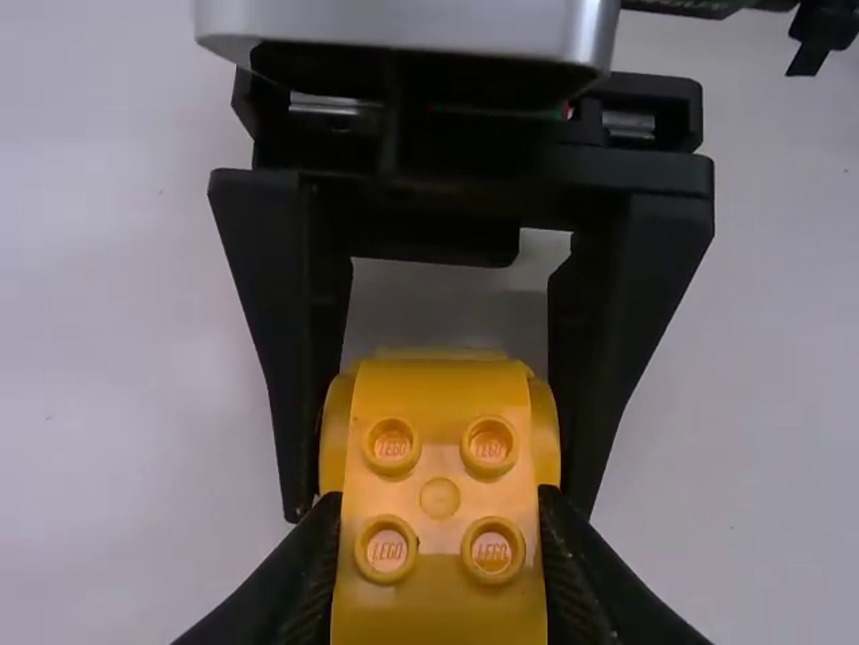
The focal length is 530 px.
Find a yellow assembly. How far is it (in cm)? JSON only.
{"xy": [439, 591], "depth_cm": 7.9}
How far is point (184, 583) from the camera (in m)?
0.13
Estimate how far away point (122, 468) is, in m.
0.14
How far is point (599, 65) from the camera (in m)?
0.06
